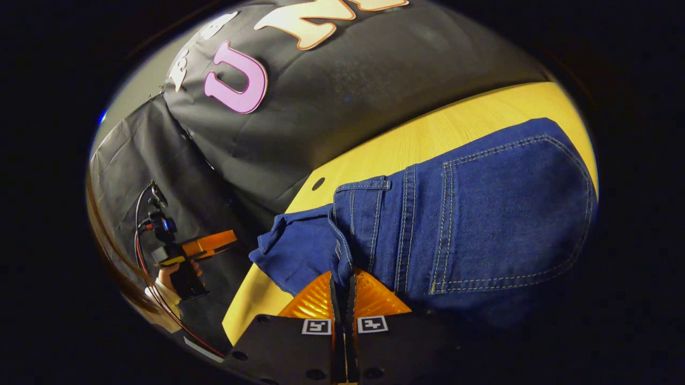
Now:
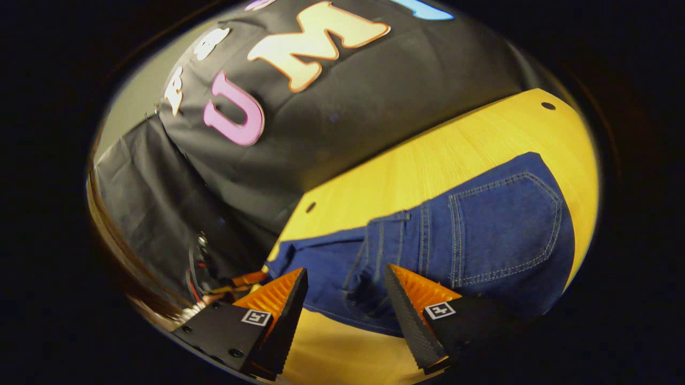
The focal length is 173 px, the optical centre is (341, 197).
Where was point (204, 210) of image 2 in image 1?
[203, 185]
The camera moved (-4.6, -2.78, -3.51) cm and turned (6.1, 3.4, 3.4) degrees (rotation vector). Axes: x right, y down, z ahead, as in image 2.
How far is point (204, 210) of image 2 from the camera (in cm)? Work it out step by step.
Same point in image 1: (203, 185)
Lens distortion: too large to triangulate
Estimated depth ≈ 62.4 cm
